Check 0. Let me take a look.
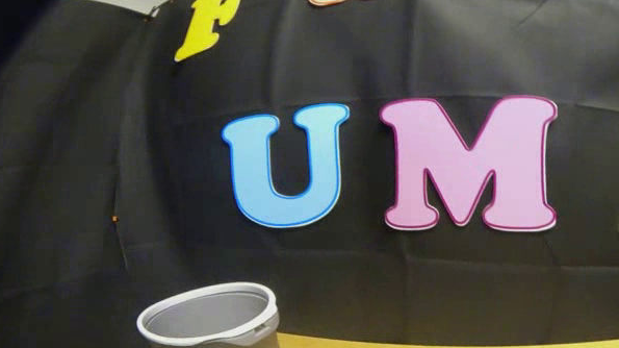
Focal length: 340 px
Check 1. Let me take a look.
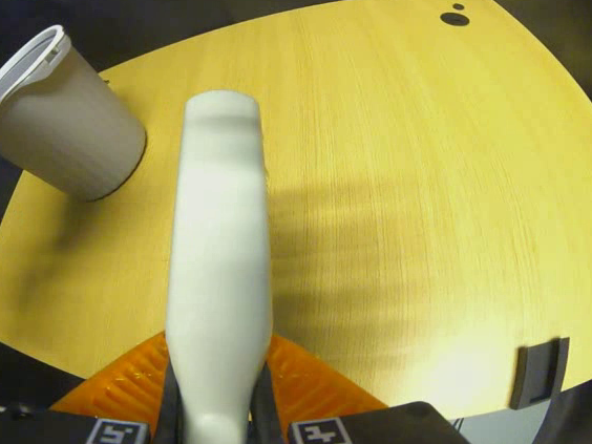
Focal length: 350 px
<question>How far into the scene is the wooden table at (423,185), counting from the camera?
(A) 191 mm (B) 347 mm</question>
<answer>(B) 347 mm</answer>
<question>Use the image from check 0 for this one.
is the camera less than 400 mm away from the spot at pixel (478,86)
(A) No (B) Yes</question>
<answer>(A) No</answer>
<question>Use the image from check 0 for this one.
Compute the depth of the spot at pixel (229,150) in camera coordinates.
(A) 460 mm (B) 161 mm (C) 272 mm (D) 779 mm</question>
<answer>(D) 779 mm</answer>
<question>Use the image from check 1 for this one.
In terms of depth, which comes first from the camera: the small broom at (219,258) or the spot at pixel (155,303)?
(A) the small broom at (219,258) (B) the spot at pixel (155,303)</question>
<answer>(A) the small broom at (219,258)</answer>
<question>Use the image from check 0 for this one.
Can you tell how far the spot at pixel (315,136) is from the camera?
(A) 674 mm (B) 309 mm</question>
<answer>(A) 674 mm</answer>
